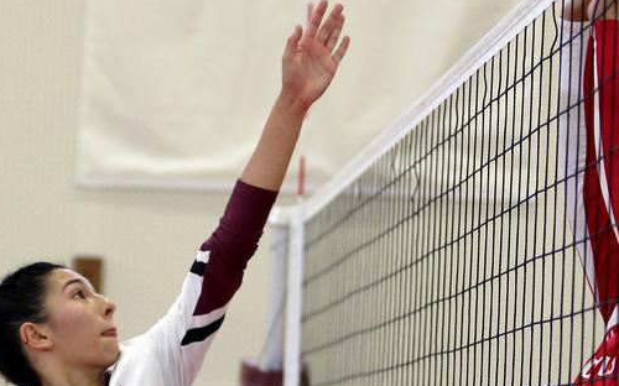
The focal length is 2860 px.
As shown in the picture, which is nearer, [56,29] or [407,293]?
[407,293]

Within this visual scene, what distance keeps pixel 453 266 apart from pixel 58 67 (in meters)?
4.19

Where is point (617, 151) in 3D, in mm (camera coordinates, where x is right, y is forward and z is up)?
(575, 5359, 77)

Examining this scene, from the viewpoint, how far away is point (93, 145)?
588 inches

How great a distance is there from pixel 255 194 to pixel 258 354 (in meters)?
9.09

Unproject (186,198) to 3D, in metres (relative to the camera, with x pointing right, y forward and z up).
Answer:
(-0.65, 15.02, -0.03)

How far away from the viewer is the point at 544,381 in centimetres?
1386

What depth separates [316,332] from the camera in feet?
38.0

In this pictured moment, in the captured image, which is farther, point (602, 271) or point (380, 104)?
point (380, 104)

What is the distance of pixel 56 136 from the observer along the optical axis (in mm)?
15033

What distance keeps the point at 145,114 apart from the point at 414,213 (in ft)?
21.9

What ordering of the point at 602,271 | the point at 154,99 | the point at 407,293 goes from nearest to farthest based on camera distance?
1. the point at 602,271
2. the point at 407,293
3. the point at 154,99

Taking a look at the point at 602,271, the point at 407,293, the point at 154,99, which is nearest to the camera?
the point at 602,271

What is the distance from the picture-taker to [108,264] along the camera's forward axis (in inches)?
588

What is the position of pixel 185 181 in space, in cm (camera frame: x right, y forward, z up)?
(-65, 1493, 6)

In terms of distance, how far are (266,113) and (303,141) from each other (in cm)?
30

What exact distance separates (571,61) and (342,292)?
5.53 m

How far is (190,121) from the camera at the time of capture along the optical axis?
14895mm

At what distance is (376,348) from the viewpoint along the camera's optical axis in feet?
36.5

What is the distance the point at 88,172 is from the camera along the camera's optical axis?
49.1ft

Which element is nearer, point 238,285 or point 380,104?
point 238,285

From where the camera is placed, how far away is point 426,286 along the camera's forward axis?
438 inches

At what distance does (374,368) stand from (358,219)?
2.51 ft
